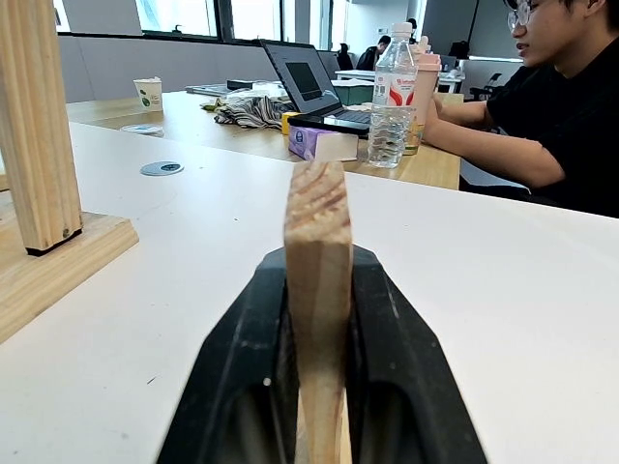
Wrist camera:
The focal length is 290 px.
Query: How far is the spot at pixel (37, 242) from me, looking through this camera?
Result: 208 mm
Query: What depth would a depth sensor at the camera report for the spot at pixel (8, 356)?
Result: 174 mm
Query: Measure the spot at pixel (27, 143) to the spot at pixel (8, 356), straight line.
Result: 132 mm
Query: Estimate how far the spot at pixel (13, 415) lies from the spot at pixel (442, 137) in the physical scene.
Result: 708 mm
